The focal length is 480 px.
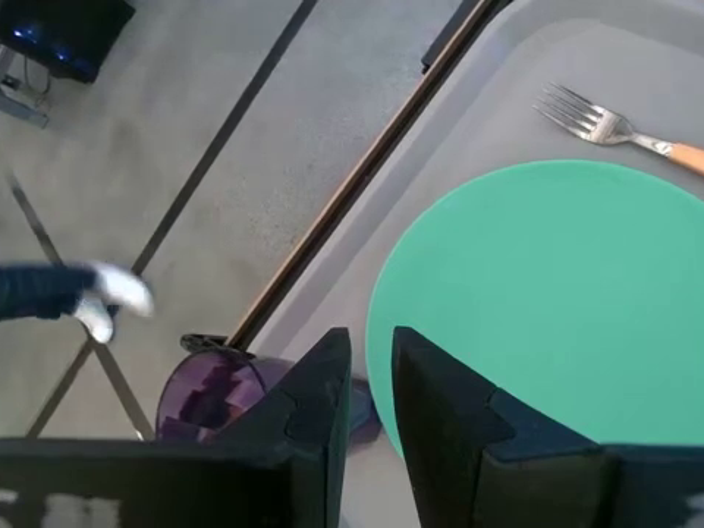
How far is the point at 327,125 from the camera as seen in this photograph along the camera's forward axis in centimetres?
160.7

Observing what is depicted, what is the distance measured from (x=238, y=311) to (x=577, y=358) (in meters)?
1.450

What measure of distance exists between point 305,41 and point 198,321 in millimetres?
1109

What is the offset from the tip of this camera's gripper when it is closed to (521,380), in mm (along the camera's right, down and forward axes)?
(114, 61, 226)

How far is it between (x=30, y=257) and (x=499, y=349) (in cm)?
289.1

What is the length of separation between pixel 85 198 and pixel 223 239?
3.477ft

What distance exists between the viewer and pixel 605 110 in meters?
0.344

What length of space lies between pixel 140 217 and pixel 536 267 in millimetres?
2036

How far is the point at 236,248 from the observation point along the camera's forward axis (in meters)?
1.715

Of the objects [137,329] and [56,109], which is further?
[56,109]

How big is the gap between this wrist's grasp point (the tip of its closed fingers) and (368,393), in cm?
27.6

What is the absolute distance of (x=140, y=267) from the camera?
1999 millimetres

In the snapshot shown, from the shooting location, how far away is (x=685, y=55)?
1.079 feet

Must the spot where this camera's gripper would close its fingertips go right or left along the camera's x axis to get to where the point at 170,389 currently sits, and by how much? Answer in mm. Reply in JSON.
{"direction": "left", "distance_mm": 113}

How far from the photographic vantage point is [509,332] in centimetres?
34.5

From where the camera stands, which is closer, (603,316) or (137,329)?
(603,316)

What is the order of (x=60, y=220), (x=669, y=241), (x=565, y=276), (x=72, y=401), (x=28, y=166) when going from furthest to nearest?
(x=28, y=166)
(x=60, y=220)
(x=72, y=401)
(x=565, y=276)
(x=669, y=241)

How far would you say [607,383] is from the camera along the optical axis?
310 mm

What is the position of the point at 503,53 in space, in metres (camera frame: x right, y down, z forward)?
(0.119, -0.166, 0.383)

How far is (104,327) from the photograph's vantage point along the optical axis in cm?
198.3

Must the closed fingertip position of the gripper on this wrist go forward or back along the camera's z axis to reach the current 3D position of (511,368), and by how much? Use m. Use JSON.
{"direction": "forward", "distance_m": 0.230}

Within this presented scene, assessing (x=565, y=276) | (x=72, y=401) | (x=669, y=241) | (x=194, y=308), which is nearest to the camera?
(x=669, y=241)

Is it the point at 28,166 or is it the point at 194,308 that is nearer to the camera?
the point at 194,308

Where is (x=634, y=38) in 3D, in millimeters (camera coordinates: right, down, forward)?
(198, -158, 346)

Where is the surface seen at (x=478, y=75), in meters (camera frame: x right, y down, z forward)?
(0.100, -0.150, 0.385)

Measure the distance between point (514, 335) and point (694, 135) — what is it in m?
0.172

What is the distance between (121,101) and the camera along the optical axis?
228.1 cm
